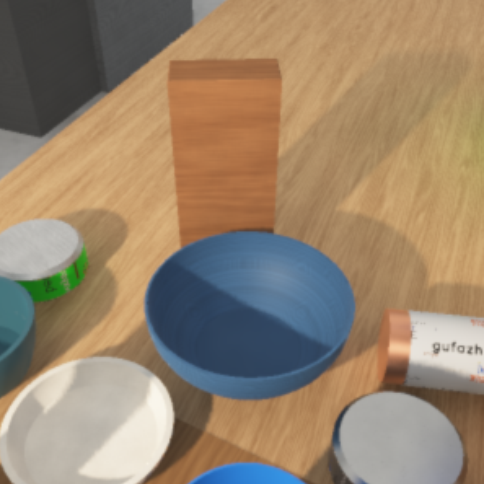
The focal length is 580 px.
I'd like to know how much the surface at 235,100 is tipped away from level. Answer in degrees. 90°
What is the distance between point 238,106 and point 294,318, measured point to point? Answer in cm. 17.5 centimetres
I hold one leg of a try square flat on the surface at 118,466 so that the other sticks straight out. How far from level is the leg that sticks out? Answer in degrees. 90°
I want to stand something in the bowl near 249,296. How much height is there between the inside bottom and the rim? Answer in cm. 5.7 centimetres
